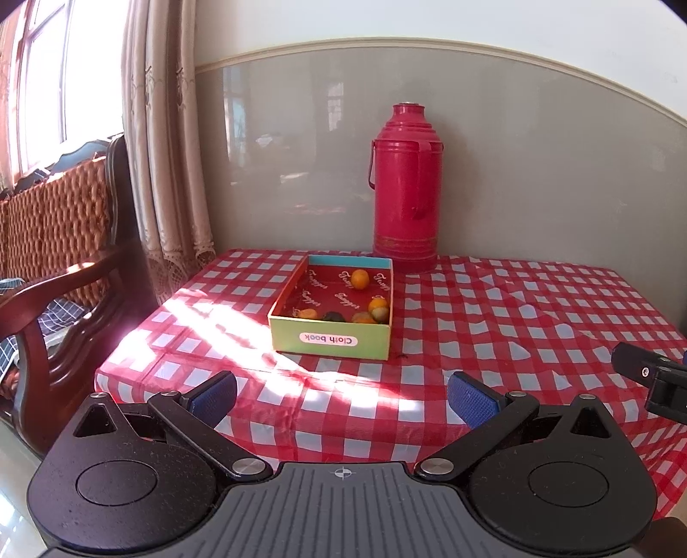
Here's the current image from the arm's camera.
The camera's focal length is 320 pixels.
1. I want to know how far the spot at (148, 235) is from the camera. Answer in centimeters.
72.4 centimeters
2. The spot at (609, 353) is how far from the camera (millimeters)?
378 millimeters
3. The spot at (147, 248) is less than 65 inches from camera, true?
yes
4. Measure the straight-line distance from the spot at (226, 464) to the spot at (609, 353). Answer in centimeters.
55.8 centimeters
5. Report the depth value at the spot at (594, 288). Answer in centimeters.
59.4 centimeters
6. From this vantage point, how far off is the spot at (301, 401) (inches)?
14.2 inches
